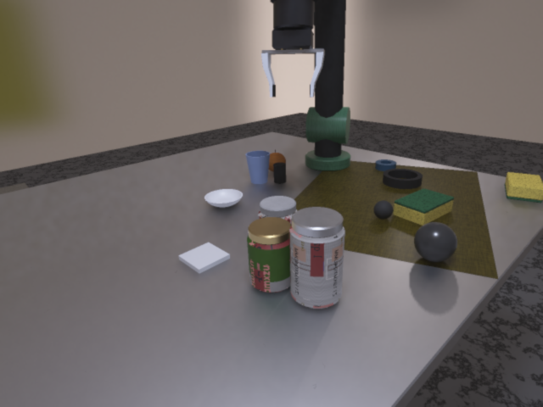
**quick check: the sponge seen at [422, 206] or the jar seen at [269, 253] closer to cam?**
the jar

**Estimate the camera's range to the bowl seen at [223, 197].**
roughly 35.2 in

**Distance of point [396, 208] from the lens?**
roughly 30.1 in

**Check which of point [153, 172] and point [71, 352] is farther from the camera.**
point [153, 172]

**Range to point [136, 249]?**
roughly 26.9 in

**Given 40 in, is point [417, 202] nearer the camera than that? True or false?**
true

